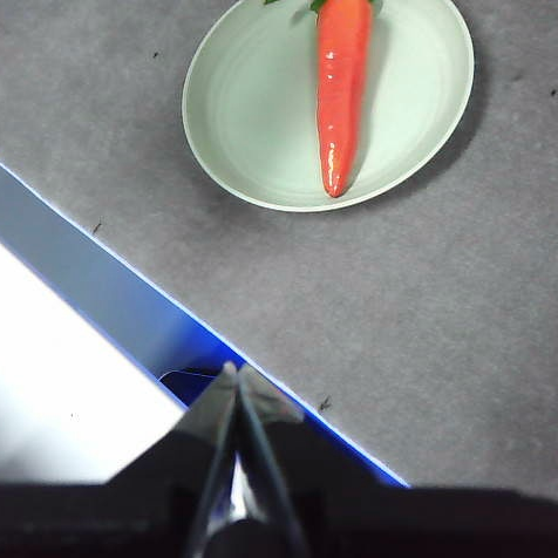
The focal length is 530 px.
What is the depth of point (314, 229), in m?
0.360
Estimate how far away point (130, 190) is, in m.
0.412
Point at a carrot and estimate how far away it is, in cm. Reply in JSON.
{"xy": [341, 95], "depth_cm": 34.8}
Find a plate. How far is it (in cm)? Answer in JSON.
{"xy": [259, 106], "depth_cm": 40.1}
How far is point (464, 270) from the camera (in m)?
0.323
